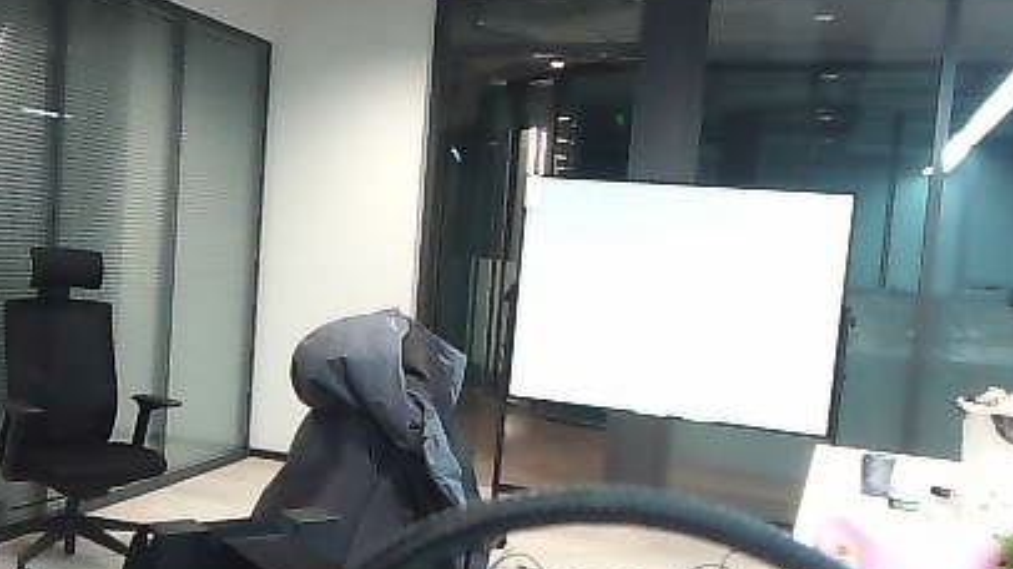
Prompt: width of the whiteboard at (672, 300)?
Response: About 0.81 m

